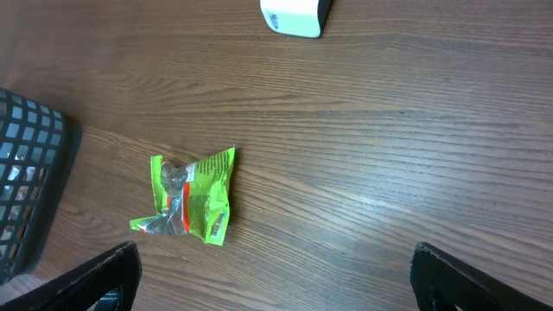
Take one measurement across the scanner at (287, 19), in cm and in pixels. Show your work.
Physical size: about 9.2 cm
Edges: (264, 19), (327, 19)
Size in the image = 327 - 264 = 63 px
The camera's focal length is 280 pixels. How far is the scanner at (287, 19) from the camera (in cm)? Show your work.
Depth = focal length * physical size / size in the image = 280 * 9.2 / 63 = 40.9 cm
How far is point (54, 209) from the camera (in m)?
0.572
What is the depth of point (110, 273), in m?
0.079
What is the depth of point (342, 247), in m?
0.351
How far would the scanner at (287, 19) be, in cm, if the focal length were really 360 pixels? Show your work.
Depth = focal length * physical size / size in the image = 360 * 9.2 / 63 = 52.6 cm
